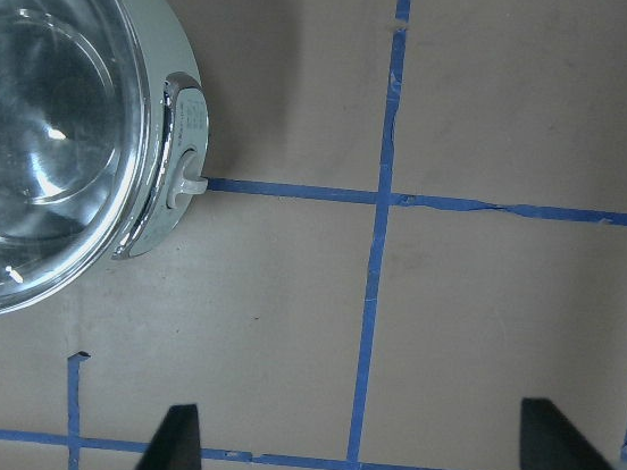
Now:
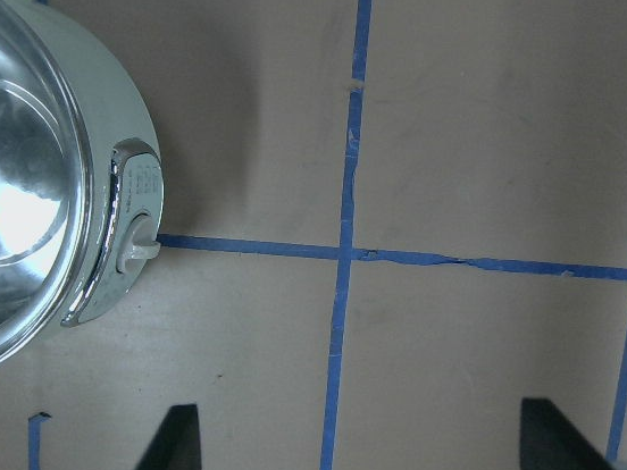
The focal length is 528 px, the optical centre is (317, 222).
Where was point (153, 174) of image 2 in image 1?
[201, 110]
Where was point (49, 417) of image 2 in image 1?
[88, 356]
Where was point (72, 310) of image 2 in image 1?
[123, 244]
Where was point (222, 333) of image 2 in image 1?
[259, 276]
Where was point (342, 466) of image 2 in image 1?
[375, 407]
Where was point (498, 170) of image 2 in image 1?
[540, 116]
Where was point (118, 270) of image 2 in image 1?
[168, 205]
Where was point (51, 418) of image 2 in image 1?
[90, 357]
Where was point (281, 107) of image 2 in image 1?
[322, 48]
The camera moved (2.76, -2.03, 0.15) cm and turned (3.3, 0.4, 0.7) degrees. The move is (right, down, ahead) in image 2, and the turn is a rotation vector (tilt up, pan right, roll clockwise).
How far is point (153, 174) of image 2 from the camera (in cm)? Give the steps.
In image 1: (201, 110)
Lens distortion: small
Corrected for the turn = (201, 110) rotated by (-3.3, -0.4, -0.7) degrees = (197, 143)
Parallax in x = 197 - 153 = 44 px
Pixels from centre = 197 - 317 = -120 px
Depth = (focal length × move right - pixels from centre × move ahead) / parallax = (528 × 2.76 - (-120) × 0.15) / 44 = (1457.28 - (-18)) / 44 = 1475.28 / 44 = 33.5 cm
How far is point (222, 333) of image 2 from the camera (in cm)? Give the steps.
In image 1: (259, 276)
Lens distortion: small
Corrected for the turn = (259, 276) rotated by (-3.3, -0.4, -0.7) degrees = (256, 308)
Parallax in x = 256 - 222 = 34 px
Pixels from centre = 256 - 317 = -61 px
Depth = (focal length × move right - pixels from centre × move ahead) / parallax = (528 × 2.76 - (-61) × 0.15) / 34 = (1457.28 - (-9.15)) / 34 = 1466.43 / 34 = 43.1 cm
